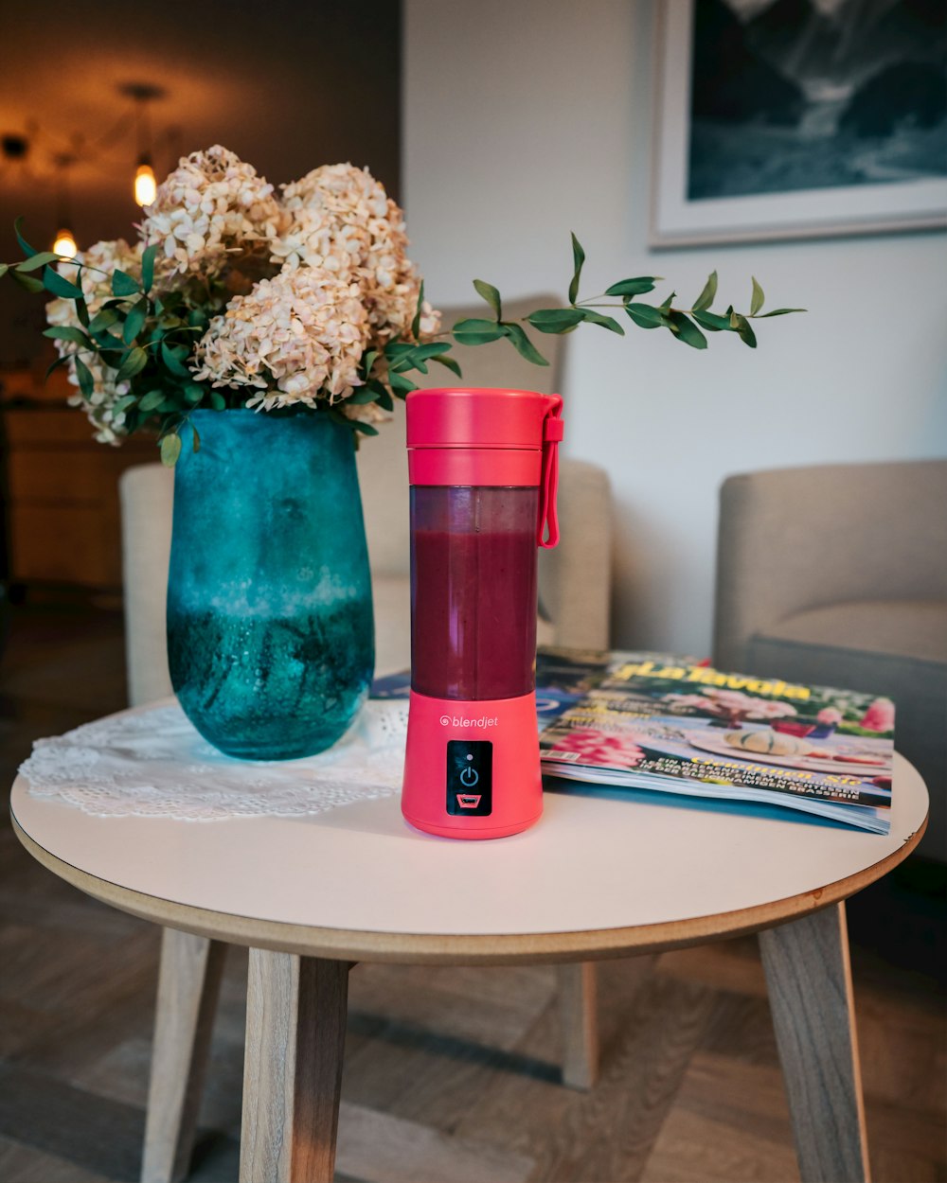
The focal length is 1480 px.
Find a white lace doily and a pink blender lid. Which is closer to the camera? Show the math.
White lace doily: at (212, 777), depth ≈ 87.6 cm
Pink blender lid: at (488, 443), depth ≈ 73.9 cm
Compare the depths: 73.9 < 87.6
Answer: pink blender lid
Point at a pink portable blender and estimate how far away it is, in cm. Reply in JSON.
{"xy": [476, 606], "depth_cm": 75.3}
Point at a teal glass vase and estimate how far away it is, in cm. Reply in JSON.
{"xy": [269, 582], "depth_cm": 87.0}
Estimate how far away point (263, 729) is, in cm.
88.7
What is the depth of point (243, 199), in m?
0.86
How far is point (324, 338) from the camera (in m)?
0.81
